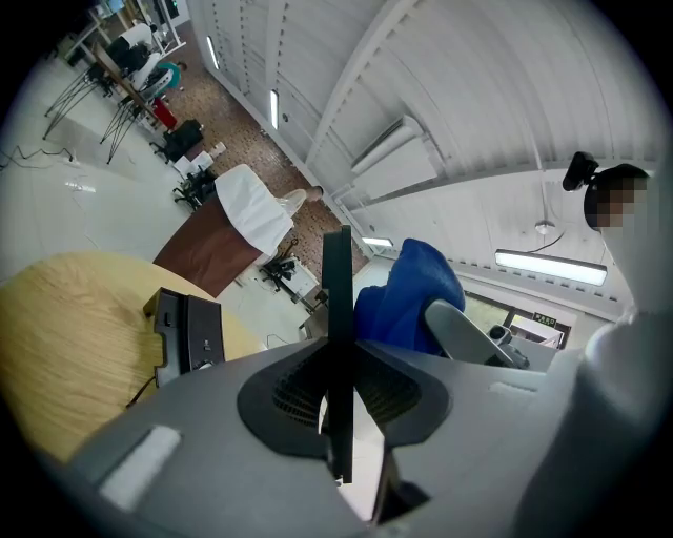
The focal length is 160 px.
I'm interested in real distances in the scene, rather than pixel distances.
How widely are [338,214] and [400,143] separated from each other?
3080mm

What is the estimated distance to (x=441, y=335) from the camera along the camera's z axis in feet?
0.305

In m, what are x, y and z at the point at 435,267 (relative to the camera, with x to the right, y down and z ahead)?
(0.084, 0.004, 0.125)

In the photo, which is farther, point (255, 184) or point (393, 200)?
point (393, 200)

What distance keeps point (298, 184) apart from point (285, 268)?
93.64 inches

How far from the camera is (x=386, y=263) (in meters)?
4.397

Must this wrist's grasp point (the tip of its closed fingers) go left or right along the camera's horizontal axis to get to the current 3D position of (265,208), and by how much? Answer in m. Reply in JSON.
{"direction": "left", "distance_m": 0.362}

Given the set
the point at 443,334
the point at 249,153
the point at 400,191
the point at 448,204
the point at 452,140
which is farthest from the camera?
the point at 249,153

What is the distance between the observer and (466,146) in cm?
116.8

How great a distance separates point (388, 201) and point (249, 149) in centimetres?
384.2

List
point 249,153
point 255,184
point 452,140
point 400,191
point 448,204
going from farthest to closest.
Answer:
point 249,153, point 400,191, point 448,204, point 452,140, point 255,184

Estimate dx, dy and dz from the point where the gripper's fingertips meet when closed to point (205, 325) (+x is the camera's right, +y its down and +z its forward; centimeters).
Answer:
(-22.9, 5.0, 9.7)

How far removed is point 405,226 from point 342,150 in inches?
79.44

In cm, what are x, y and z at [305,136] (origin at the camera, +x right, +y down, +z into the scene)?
(-78.0, -296.7, 307.2)

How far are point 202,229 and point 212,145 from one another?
4.548 metres

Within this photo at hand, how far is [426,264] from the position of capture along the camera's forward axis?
125 mm

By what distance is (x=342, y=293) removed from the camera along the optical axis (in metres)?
0.105

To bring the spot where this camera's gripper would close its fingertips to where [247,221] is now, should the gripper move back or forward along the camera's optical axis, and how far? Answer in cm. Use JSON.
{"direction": "forward", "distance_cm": 56.5}

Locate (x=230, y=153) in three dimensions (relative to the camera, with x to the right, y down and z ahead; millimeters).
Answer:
(-2829, -2866, 3182)

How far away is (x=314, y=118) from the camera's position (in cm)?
247.5

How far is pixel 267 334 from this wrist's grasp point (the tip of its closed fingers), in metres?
2.230

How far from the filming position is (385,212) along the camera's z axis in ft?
10.999

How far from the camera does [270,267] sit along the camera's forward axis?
3.408 meters

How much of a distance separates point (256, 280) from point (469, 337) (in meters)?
3.250

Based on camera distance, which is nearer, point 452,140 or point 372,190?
point 452,140

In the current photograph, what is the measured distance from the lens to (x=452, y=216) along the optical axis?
2.036 meters

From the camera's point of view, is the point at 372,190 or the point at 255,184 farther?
the point at 372,190
